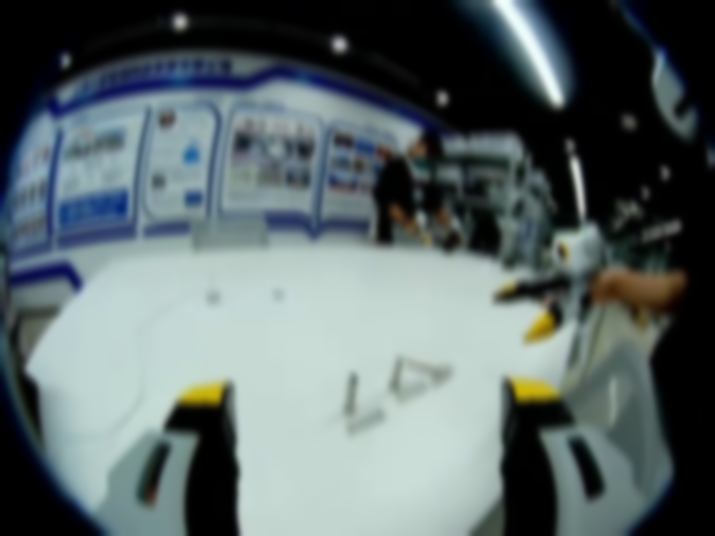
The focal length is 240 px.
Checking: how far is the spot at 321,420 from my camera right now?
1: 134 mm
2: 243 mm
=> 2: 243 mm
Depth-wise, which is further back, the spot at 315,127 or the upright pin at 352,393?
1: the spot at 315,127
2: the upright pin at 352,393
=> 1: the spot at 315,127
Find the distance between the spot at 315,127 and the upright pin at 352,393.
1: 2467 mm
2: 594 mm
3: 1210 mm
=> 1: 2467 mm
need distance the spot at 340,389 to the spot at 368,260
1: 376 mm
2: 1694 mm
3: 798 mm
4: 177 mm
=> 3: 798 mm
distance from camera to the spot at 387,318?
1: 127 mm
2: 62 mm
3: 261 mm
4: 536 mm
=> 4: 536 mm
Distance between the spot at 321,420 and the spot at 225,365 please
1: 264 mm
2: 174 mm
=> 2: 174 mm
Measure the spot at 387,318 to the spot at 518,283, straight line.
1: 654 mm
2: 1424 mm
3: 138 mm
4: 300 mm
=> 4: 300 mm
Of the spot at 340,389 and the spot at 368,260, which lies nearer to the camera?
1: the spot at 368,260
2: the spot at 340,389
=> 2: the spot at 340,389
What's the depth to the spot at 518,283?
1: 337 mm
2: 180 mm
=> 1: 337 mm
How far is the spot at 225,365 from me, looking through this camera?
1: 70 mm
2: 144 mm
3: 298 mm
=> 3: 298 mm
